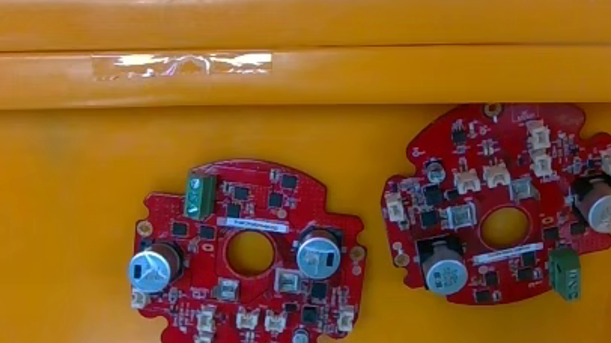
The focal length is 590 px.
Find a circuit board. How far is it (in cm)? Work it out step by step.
Pixel: (209, 315)
Endpoints: (136, 254), (361, 286)
Span in the image = √((361 - 136)² + (286 - 254)²) = 227 px
Real span ≈ 8.7 cm
Distance from the camera = focal length · real span / span in the image = 590 · 8.7 / 227 = 22.6 cm
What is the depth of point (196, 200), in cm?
21.9
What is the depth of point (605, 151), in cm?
21.6
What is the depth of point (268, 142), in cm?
22.6
